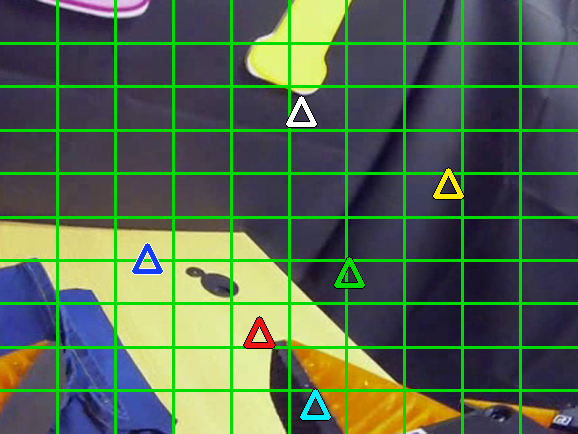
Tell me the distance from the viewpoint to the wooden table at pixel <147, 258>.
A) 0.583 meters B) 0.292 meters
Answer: A)
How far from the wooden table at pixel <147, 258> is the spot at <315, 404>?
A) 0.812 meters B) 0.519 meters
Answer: B)
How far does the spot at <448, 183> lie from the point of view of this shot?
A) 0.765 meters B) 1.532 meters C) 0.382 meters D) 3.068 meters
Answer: A)
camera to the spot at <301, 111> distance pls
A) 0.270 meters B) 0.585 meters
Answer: B)
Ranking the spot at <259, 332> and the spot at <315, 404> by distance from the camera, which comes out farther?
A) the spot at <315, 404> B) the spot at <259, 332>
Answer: B)
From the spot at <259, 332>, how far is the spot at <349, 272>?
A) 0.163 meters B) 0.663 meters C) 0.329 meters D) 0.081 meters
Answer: C)
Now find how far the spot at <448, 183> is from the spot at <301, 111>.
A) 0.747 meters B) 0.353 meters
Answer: B)
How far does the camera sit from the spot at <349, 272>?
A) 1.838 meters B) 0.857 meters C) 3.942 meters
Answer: B)
